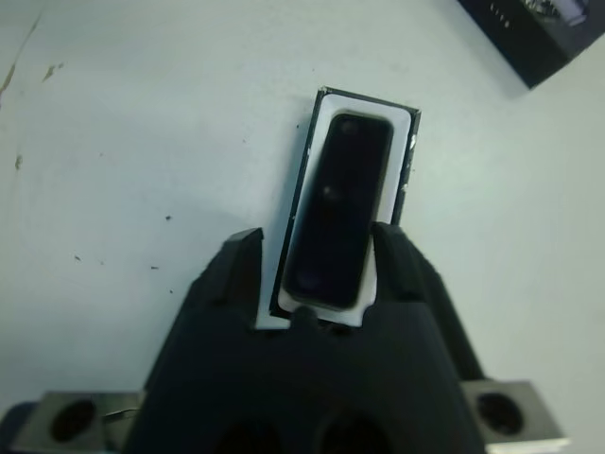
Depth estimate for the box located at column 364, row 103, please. 12.7 cm.
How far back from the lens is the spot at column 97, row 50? 14.0 cm.
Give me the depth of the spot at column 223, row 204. 14.0 cm.
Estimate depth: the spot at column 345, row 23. 14.8 cm.
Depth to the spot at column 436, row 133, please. 14.9 cm.
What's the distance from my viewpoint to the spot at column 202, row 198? 14.0 cm.
